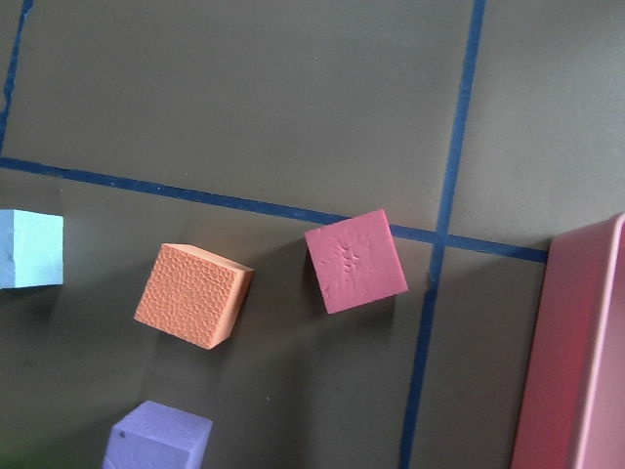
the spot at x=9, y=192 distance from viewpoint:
40 cm
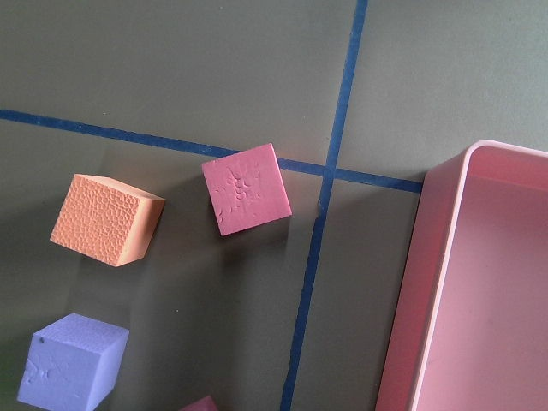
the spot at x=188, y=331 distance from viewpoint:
38 cm
